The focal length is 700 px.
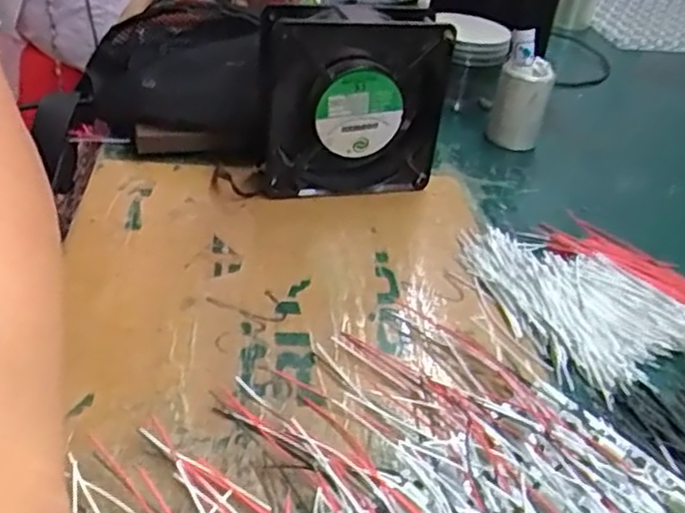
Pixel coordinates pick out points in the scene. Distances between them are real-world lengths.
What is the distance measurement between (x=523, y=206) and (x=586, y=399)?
19.3 cm

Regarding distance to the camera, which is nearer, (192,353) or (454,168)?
(192,353)

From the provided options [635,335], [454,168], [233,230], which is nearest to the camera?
[635,335]

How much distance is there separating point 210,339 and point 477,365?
13.7 centimetres

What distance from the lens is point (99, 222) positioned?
435 millimetres

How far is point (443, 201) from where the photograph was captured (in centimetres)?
49.7

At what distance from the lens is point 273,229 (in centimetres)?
44.4

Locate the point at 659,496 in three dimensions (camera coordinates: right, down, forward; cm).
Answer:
(13.4, 10.1, 29.6)

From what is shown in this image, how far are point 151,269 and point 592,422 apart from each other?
0.814 ft

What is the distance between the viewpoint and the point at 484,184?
1.713ft

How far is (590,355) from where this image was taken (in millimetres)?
367

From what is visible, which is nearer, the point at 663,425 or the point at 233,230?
the point at 663,425

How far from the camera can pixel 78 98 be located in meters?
0.546

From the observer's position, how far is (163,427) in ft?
1.013

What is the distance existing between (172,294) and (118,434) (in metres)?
0.098

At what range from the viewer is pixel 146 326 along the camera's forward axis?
360 mm

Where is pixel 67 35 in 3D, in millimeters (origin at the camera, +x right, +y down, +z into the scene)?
(-506, -407, 1290)

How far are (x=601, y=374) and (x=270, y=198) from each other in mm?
236

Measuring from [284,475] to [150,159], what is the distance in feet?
0.934

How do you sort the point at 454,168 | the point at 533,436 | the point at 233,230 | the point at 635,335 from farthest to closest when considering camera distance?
the point at 454,168 → the point at 233,230 → the point at 635,335 → the point at 533,436

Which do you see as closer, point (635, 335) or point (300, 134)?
point (635, 335)

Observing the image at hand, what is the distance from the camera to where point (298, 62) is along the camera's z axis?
425 millimetres

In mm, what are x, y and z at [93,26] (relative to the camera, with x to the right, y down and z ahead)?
(-446, -412, 1255)
